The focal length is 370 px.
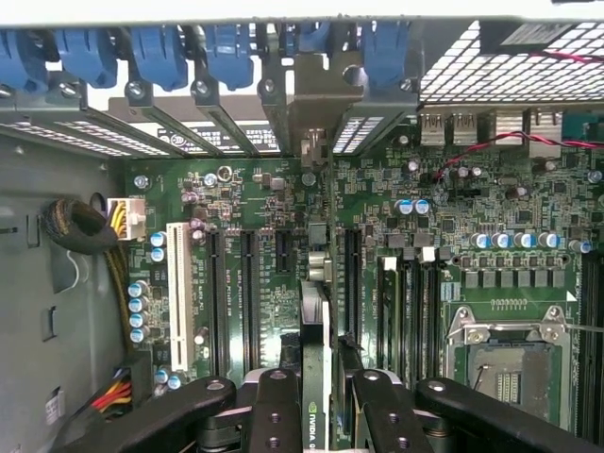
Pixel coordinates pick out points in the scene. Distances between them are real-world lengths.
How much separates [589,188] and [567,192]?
0.013 meters

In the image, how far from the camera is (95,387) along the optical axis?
200mm

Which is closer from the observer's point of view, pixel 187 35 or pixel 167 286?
pixel 187 35

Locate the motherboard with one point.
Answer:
(256, 189)

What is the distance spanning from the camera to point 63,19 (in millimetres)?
71

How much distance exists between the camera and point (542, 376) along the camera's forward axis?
0.740ft

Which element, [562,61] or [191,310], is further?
[191,310]

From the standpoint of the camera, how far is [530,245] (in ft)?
0.715

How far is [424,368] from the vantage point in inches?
8.89

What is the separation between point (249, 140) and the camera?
0.573ft

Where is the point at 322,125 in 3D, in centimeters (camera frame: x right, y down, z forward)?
(0.8, -3.9, 13.9)

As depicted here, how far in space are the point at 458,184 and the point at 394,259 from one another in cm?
6.2

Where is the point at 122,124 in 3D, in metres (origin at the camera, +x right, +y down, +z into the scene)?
(-0.067, -0.040, 0.139)

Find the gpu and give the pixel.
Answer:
(316, 316)

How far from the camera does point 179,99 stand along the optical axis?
0.116 m

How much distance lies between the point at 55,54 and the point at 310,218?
0.145 meters

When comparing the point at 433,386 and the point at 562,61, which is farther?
the point at 562,61

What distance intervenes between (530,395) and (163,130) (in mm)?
255

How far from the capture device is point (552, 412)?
22.7cm
